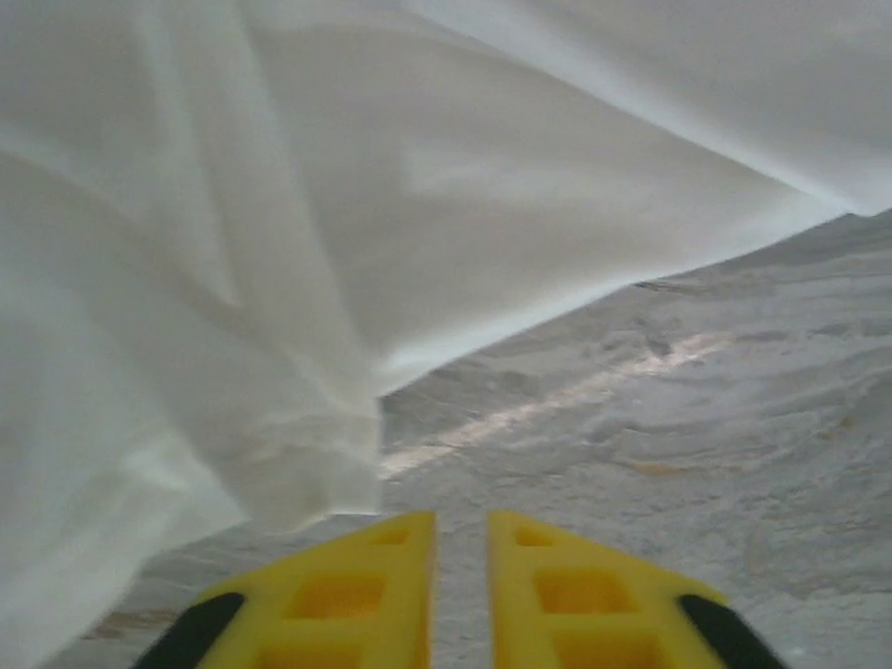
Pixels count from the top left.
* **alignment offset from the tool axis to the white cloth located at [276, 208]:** Left: 4.3 cm; up: 4.4 cm
